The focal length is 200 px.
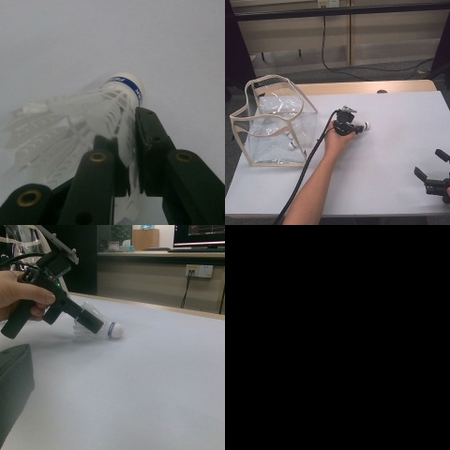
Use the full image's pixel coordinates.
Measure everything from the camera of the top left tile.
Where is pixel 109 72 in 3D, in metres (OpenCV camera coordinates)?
(-0.003, -0.030, 0.153)

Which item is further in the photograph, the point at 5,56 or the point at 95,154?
the point at 5,56

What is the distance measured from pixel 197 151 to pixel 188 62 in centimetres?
8.5

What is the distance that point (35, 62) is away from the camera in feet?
0.462

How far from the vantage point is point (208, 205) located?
50 mm

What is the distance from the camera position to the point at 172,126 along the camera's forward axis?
14.3cm

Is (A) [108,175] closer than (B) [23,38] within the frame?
Yes

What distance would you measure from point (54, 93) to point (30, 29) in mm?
62

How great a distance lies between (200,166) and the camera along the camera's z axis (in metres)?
0.065

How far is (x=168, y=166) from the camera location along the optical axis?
68mm

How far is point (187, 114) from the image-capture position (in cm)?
15.2

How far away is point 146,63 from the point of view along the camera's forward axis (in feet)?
0.553

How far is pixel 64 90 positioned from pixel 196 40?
145 millimetres

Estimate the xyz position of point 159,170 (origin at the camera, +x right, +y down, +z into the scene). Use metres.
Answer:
(0.017, 0.021, 0.075)

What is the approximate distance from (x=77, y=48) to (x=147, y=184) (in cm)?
11.9

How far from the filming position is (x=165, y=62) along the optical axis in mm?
175

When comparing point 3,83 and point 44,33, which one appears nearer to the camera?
point 3,83
